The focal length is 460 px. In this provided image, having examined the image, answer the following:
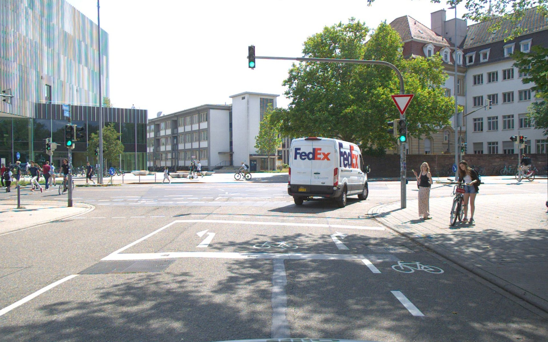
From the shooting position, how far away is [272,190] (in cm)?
2674

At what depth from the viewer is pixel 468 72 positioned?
69.7 meters

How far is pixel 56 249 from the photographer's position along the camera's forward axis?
8926mm

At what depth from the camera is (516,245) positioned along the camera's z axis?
8.58m

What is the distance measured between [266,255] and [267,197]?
1399 cm

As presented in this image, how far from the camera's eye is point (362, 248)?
29.0 ft

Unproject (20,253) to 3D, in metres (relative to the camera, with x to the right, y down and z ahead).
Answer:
(-4.89, 1.54, 8.74)

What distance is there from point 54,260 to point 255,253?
341 cm

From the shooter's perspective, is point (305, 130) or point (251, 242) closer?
point (251, 242)

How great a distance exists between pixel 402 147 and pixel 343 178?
48053 millimetres

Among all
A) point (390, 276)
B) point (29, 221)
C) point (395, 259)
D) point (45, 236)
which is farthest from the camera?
point (29, 221)

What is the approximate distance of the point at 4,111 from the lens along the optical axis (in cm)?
6015

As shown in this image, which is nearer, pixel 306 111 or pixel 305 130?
pixel 306 111

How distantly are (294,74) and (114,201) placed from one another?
113 ft

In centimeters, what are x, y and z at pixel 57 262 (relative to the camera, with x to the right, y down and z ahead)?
(-365, 149, 762)

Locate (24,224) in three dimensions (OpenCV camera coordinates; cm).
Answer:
(-747, 159, 1358)

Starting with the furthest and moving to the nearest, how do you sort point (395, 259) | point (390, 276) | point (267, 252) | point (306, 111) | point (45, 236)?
point (306, 111)
point (45, 236)
point (267, 252)
point (395, 259)
point (390, 276)

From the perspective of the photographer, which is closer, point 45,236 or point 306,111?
point 45,236

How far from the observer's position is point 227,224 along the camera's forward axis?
12.2 m

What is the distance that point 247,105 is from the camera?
255 ft

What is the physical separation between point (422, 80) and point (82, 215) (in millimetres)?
41786

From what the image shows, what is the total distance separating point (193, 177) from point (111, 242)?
128 ft

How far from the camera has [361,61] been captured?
57.2 ft
